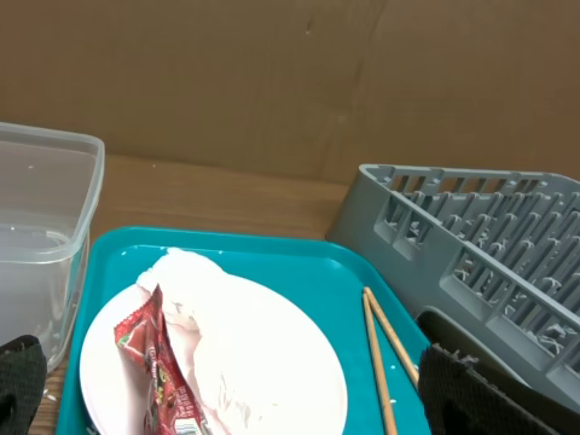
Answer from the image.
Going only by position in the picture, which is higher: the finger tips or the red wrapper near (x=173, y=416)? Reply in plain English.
In the picture, the finger tips appear higher than the red wrapper near (x=173, y=416).
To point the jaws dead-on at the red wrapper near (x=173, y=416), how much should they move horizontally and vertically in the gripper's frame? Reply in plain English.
The in-plane displacement from the gripper axis to the red wrapper near (x=173, y=416) amounts to 34 mm to the left and 127 mm down.
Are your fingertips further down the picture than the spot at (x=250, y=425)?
No.
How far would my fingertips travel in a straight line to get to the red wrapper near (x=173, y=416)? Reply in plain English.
The red wrapper near (x=173, y=416) lies roughly 154 mm from the fingertips.
